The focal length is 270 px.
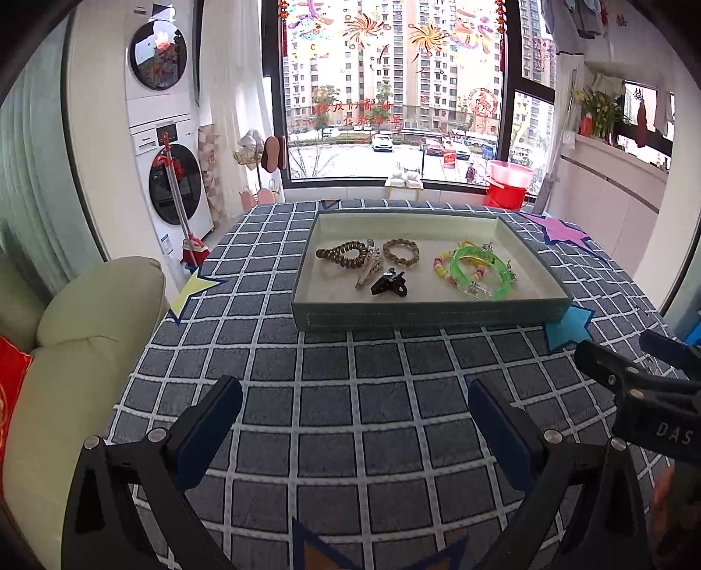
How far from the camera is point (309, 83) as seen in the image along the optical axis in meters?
1.502

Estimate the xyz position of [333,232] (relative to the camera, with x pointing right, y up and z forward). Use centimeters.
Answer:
(-2.9, 9.9, 38.7)

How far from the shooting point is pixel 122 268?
447mm

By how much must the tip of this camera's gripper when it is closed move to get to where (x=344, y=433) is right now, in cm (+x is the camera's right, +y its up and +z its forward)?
(-0.6, -5.6, 3.8)

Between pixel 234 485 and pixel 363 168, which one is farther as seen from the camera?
pixel 363 168

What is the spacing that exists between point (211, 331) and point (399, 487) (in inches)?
8.57

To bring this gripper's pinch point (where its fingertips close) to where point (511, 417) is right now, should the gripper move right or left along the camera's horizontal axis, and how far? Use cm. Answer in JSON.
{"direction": "right", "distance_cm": 5.3}

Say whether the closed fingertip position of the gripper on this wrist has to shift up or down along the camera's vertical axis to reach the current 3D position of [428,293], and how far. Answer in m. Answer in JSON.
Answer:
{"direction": "up", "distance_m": 0.042}

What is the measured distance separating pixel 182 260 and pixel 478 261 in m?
1.490

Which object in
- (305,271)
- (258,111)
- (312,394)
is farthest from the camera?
(258,111)

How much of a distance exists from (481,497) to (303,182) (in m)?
2.172

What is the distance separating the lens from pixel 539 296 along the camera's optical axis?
0.274 m

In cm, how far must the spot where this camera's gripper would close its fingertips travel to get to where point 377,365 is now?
8.7

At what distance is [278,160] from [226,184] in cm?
44.4

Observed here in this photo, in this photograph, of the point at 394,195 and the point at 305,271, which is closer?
the point at 305,271

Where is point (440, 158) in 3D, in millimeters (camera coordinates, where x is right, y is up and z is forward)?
(692, 1114, 1849)

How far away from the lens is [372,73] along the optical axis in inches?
56.98

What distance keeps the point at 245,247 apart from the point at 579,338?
455mm

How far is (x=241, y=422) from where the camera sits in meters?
0.172

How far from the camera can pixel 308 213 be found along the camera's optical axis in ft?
1.526

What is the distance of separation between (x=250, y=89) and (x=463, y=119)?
1602 mm

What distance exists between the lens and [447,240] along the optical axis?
1.219 feet

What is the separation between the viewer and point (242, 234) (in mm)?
404

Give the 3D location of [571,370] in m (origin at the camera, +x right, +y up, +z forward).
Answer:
(0.210, -0.068, 0.191)

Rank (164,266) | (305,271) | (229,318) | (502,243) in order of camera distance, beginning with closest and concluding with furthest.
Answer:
(229,318) < (305,271) < (502,243) < (164,266)

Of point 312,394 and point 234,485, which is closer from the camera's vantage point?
point 234,485

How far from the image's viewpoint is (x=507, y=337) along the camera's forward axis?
230mm
